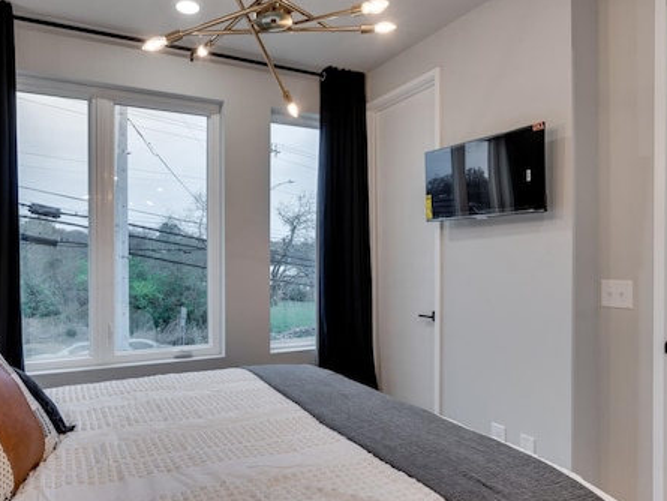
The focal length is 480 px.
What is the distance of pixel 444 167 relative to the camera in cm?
290

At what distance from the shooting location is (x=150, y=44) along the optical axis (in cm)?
177

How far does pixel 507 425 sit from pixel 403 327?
1030 mm

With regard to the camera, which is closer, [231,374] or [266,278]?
[231,374]

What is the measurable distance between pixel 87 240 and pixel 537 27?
109 inches

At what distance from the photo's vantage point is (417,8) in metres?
2.77

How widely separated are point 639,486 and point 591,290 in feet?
2.88

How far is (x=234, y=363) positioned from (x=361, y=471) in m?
2.13

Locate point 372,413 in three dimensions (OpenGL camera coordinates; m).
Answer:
(0.13, -0.57, -1.68)

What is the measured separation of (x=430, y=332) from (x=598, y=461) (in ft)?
3.80

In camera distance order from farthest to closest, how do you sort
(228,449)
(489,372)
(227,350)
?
(227,350)
(489,372)
(228,449)

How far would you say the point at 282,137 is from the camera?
3.65m

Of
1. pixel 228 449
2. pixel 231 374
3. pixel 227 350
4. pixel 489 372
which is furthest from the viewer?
pixel 227 350

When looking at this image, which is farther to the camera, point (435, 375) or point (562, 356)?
point (435, 375)

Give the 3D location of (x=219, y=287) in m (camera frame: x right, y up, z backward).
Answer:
(-0.79, -0.25, -3.27)

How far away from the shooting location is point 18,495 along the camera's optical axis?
1.06 meters

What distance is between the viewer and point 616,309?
229cm

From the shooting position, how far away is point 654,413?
2142 mm

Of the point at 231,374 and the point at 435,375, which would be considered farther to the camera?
the point at 435,375

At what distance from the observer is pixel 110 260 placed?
2963 mm

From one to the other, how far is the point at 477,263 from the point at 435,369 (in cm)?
76

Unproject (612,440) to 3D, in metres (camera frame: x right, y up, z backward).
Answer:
(1.28, -0.88, -2.30)

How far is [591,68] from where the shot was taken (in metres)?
2.33
